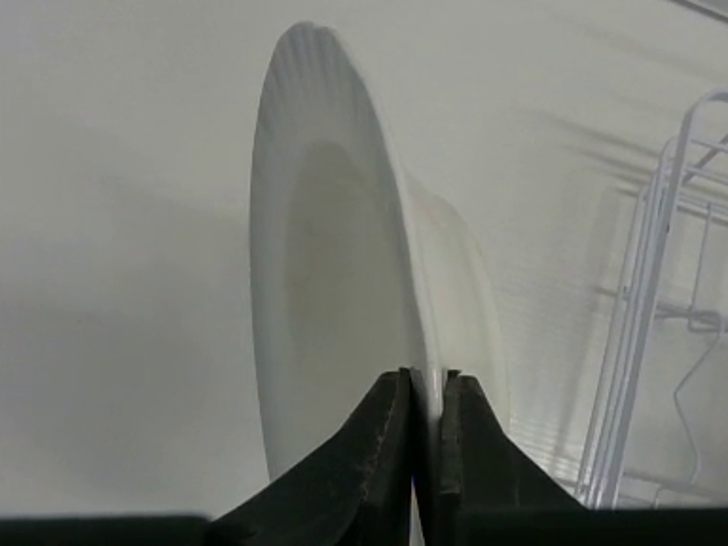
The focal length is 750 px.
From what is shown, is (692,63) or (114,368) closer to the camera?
(114,368)

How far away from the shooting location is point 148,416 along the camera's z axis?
1.282 feet

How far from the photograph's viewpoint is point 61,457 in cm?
38.5

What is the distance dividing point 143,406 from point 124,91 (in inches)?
6.68

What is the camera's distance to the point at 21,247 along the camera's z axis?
40.5 cm

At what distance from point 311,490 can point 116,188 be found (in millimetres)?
355

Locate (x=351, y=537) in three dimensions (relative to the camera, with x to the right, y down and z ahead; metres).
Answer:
(-0.001, 0.024, 0.068)

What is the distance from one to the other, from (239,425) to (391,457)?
1.005 feet

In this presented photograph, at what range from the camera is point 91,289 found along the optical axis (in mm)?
400

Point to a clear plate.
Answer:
[327, 258]

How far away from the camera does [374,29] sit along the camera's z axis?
0.437m

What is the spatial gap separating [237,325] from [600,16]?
284mm

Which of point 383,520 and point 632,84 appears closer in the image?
point 383,520

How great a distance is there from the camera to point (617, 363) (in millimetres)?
404

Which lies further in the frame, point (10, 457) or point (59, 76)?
point (59, 76)

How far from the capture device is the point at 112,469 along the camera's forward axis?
1.265 feet

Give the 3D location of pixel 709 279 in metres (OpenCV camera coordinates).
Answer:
(0.205, 0.004, 0.418)

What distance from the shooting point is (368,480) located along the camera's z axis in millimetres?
89
